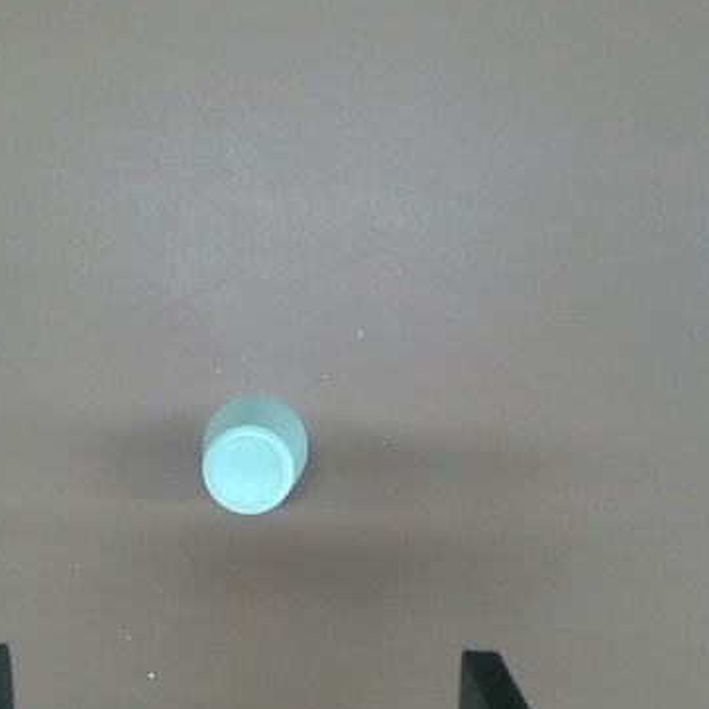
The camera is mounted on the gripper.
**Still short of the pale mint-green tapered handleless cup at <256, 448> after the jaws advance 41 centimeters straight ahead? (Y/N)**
N

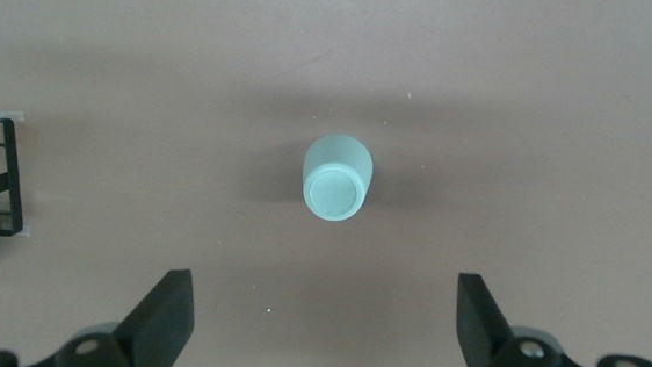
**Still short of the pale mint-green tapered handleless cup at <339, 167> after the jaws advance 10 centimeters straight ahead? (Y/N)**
Y

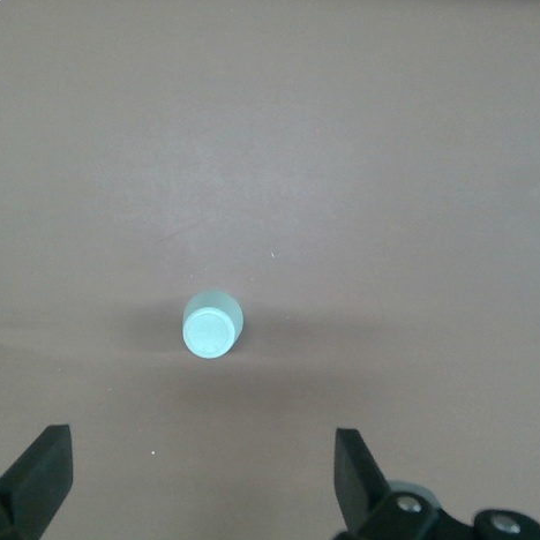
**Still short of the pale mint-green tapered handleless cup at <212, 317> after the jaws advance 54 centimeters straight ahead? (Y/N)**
N

